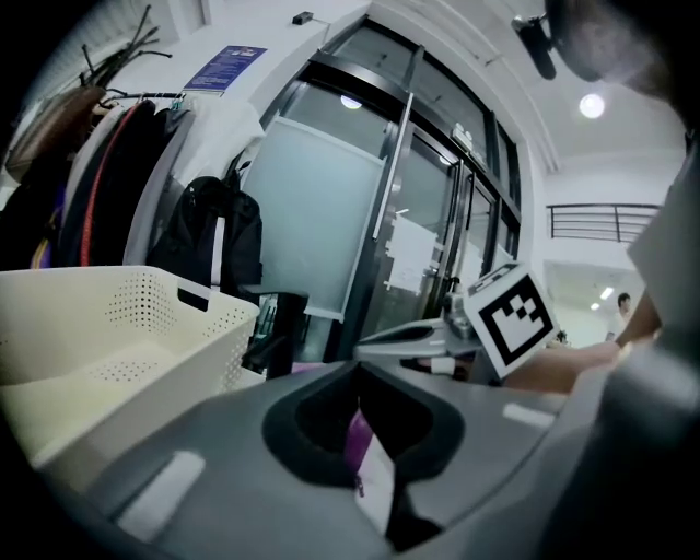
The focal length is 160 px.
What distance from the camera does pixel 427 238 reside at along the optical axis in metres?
1.317

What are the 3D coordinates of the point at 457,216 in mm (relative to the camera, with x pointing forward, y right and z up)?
(1359, 971, 600)

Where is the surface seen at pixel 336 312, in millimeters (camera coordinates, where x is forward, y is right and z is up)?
(1145, -132, -234)

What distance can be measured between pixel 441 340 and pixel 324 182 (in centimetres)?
115.2

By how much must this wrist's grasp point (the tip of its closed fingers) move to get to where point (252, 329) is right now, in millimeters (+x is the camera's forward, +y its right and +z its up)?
(75, -139, -11)

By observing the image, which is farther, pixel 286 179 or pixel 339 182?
pixel 339 182

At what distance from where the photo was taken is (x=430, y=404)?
0.051 m

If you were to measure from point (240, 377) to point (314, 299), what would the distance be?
92.7cm

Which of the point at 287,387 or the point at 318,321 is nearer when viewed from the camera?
the point at 287,387

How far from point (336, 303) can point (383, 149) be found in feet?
4.304

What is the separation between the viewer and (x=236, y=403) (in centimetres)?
4.6

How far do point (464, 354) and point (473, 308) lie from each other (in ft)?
0.137

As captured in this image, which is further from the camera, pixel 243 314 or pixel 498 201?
pixel 498 201

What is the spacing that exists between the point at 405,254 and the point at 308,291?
77.4 centimetres

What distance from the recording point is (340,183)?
40.88 inches

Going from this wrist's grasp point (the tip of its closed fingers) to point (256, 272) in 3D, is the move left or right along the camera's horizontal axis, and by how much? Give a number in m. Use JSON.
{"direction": "left", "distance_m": 0.295}

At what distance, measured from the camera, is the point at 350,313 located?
1095 mm

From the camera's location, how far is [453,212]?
135.9 cm

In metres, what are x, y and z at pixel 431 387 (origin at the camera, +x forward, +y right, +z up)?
(0.060, 0.033, -0.047)

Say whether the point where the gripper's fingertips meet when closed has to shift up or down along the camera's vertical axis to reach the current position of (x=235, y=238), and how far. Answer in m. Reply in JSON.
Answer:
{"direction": "up", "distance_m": 0.167}

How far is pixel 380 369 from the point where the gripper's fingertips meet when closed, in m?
0.021

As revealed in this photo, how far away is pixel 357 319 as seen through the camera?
1088 millimetres

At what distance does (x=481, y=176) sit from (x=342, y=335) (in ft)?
7.546

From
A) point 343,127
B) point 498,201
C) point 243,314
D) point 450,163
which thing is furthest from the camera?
point 498,201

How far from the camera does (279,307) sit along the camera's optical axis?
0.681 ft

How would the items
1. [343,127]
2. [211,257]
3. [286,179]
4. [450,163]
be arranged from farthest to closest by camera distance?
1. [450,163]
2. [343,127]
3. [286,179]
4. [211,257]

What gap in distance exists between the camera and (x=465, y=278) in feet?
5.167
